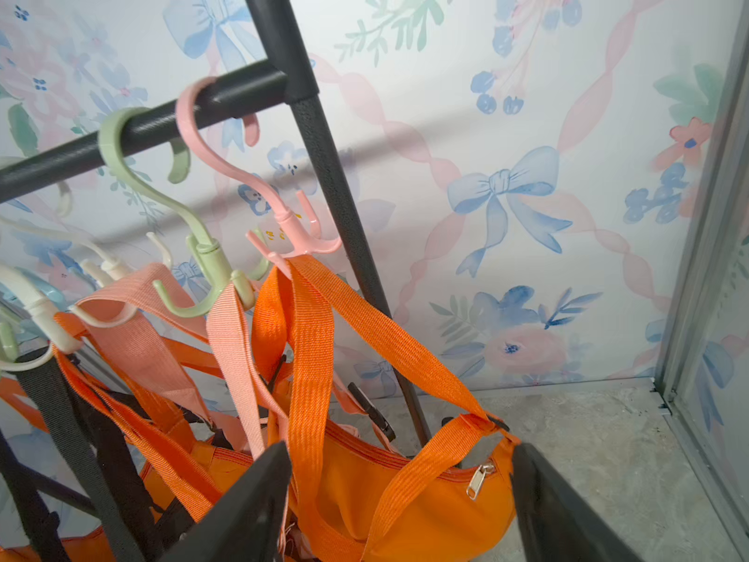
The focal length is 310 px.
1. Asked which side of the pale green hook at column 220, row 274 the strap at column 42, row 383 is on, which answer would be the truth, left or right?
Left
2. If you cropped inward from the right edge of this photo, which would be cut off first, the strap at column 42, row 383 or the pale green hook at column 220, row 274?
The pale green hook
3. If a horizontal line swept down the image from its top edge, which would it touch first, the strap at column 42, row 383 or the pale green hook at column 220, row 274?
The pale green hook
